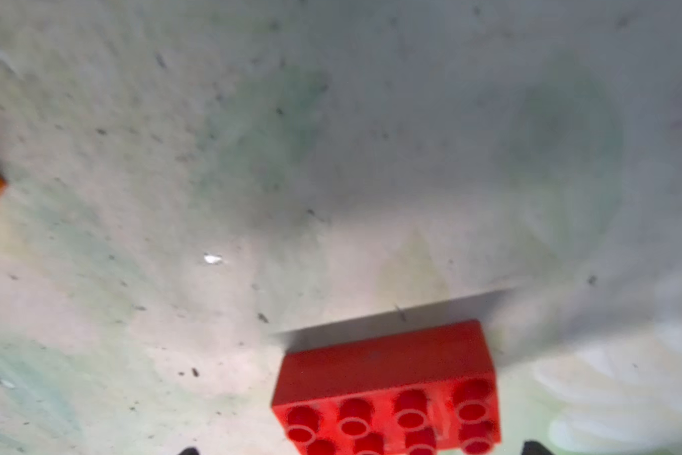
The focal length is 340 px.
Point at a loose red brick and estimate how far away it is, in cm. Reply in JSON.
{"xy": [388, 397], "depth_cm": 9.4}
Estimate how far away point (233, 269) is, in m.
0.096
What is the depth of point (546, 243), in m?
0.086
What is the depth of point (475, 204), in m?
0.082
